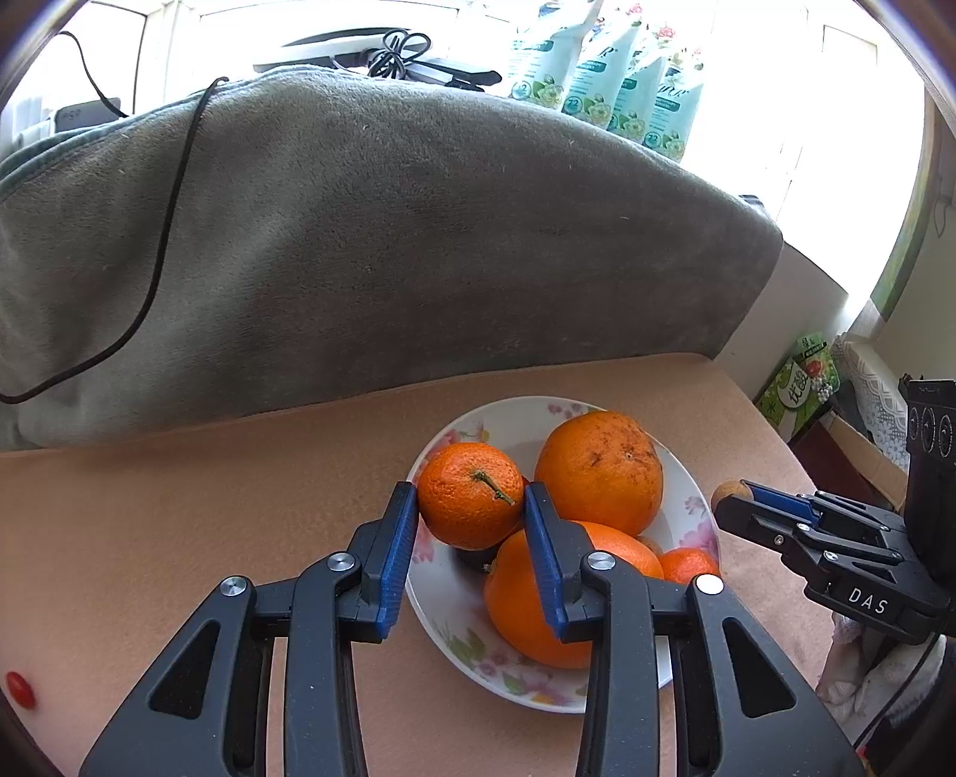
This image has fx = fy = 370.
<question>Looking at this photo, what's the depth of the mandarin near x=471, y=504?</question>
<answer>10.6 cm</answer>
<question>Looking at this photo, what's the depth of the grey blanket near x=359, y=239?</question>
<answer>14.1 cm</answer>
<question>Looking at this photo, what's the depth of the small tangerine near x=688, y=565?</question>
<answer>13.0 cm</answer>
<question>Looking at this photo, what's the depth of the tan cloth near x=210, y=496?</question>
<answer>16.0 cm</answer>
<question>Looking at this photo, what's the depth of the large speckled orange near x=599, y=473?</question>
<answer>15.6 cm</answer>
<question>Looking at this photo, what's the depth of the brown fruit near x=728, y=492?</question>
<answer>14.8 cm</answer>
